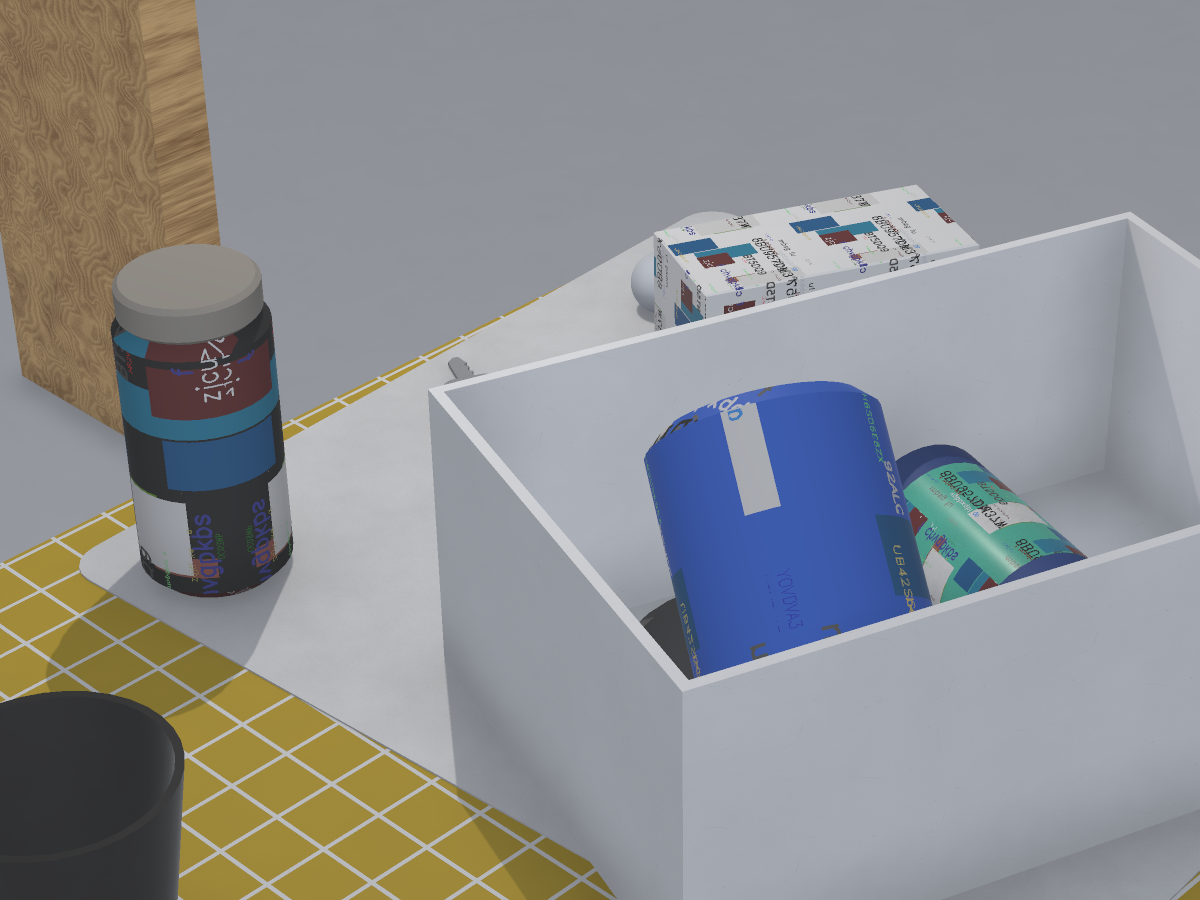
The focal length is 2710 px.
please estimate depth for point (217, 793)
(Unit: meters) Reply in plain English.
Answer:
Estimated at 0.96 m.
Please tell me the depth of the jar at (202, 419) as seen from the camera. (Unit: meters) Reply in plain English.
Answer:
About 1.02 m from the camera.
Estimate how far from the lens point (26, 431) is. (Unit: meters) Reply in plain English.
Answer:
I'd say 2.81 m.
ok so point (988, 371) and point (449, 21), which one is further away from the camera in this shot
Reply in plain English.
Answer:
That's point (449, 21).
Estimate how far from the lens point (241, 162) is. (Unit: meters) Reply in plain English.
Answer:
3.35 m.
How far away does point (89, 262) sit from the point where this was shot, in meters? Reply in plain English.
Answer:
Roughly 2.70 m.
